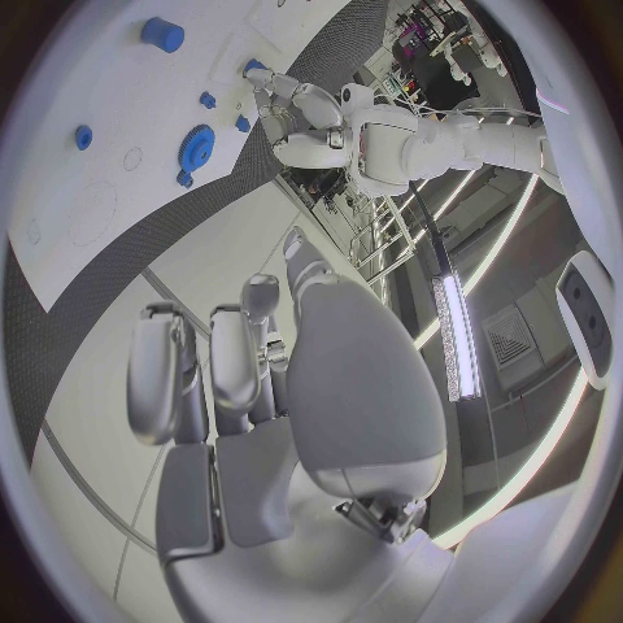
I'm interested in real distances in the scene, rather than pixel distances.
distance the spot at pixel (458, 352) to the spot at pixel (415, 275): 276.2 centimeters
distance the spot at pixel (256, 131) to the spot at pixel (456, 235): 383.5 centimeters
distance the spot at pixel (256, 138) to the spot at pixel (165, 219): 25.1 centimeters
